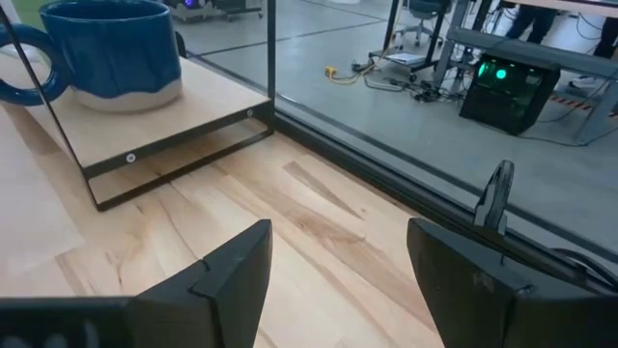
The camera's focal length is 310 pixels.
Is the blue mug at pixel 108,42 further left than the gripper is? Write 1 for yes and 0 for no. 1
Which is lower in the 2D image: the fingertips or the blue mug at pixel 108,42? the fingertips
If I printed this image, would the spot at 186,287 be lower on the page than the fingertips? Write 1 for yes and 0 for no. 1
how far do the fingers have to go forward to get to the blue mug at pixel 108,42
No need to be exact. 0.20 m
